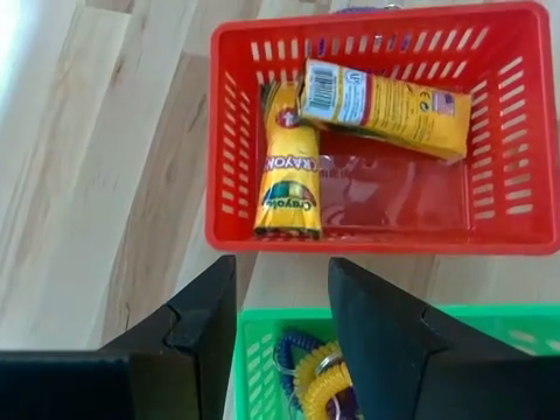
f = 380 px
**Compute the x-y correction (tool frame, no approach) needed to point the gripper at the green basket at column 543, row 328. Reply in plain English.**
The lateral and vertical move bringing the gripper in line with the green basket at column 543, row 328 is 12.6 centimeters right and 5.3 centimeters down.

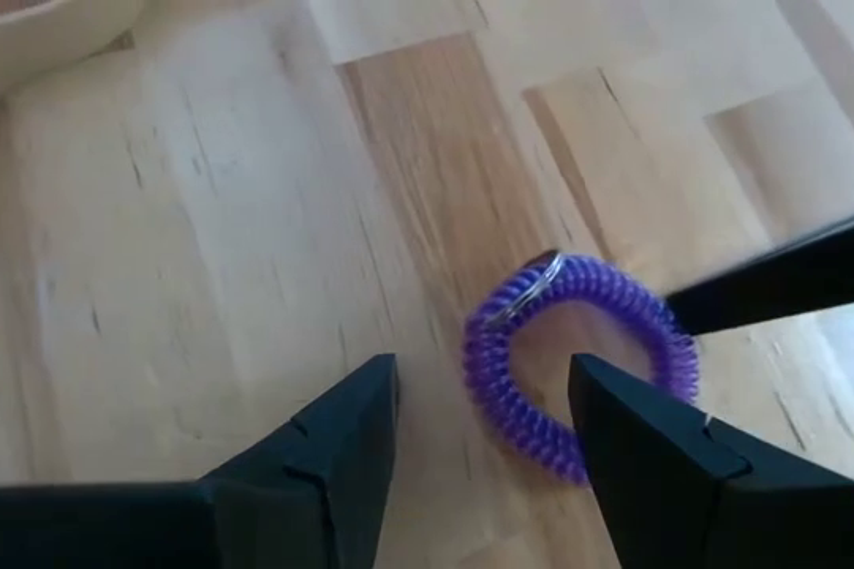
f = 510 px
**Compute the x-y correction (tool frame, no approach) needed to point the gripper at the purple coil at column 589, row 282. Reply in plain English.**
The lateral and vertical move bringing the gripper in line with the purple coil at column 589, row 282 is 2.1 centimeters right and 1.7 centimeters up.

